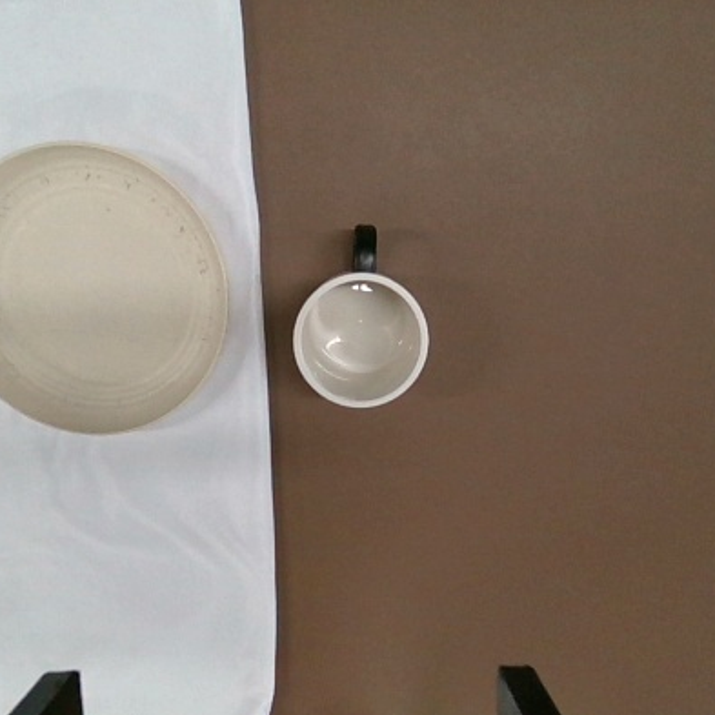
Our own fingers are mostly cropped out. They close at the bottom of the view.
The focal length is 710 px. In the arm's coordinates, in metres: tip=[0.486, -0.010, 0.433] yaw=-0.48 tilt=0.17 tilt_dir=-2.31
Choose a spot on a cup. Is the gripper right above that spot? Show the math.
Cup: at (362, 332)
Where the gripper would land: (341, 350)
Offset right in the picture ≈ 0.017 m
Offset up in the picture ≈ 0.015 m
Picture right, in the arm's axes = (cos(yaw), sin(yaw)) = (cos(-0.48), sin(-0.48)) = (0.887, -0.462)
Picture up, in the arm's axes = (-sin(yaw), cos(yaw)) = (0.462, 0.887)
Move = offset right · picture right + offset up · picture up = 0.017 · (0.887, -0.462) + 0.015 · (0.462, 0.887) = (0.022, 0.005) m
Target = tip + move = (0.486, -0.010) + (0.022, 0.005) = (0.508, -0.005) m
Length of the move = √(0.022² + 0.005²) = 0.023 m
Lined up (within 0.02 m)? 0.023 ≥ 0.02, so no
